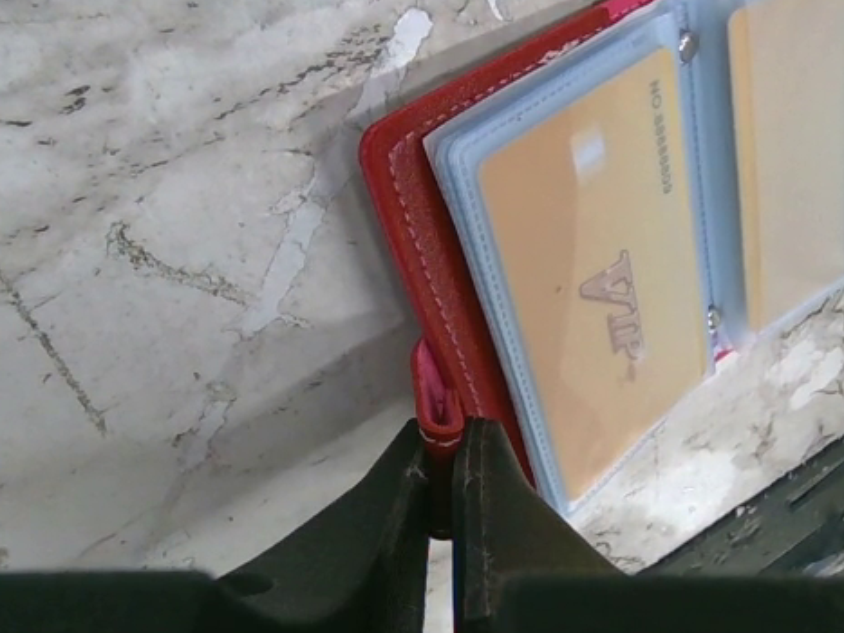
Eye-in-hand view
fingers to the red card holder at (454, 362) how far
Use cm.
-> 1.5 centimetres.
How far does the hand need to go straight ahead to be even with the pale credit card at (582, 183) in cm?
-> 3.0 centimetres.
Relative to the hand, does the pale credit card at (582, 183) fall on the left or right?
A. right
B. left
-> A.
